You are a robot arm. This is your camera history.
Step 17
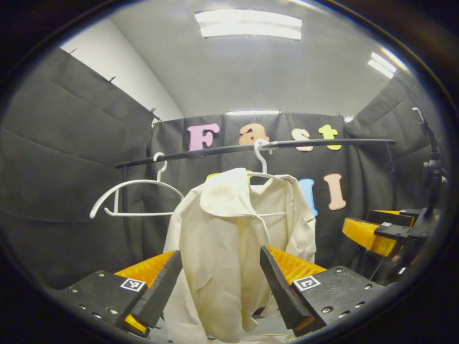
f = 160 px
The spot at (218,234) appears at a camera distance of 0.236 meters.
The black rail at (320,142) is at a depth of 0.355 meters.
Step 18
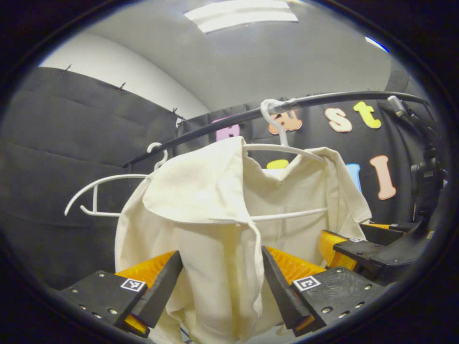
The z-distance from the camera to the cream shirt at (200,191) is 0.123 meters.
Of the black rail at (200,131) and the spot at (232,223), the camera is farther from the black rail at (200,131).
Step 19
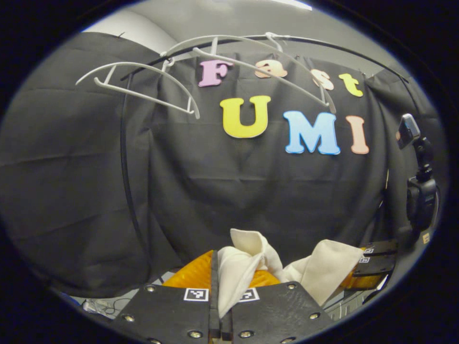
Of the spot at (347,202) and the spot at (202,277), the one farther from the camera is the spot at (347,202).
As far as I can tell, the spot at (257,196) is 0.835 meters from the camera.
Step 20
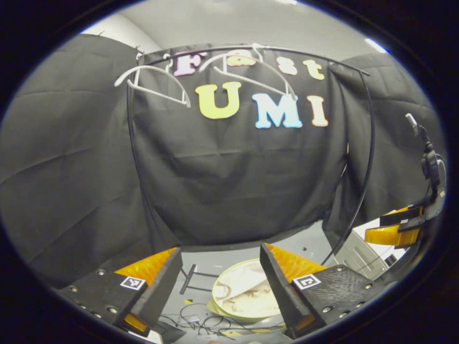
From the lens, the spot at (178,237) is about 1.225 meters away.
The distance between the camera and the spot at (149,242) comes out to 0.978 meters.
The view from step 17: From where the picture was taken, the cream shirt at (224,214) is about 0.228 meters away.
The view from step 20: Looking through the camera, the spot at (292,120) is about 0.951 meters away.
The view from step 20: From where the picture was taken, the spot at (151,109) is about 0.906 meters away.
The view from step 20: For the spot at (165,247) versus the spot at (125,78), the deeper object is the spot at (165,247).
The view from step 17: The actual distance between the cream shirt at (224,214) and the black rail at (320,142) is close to 0.328 meters.
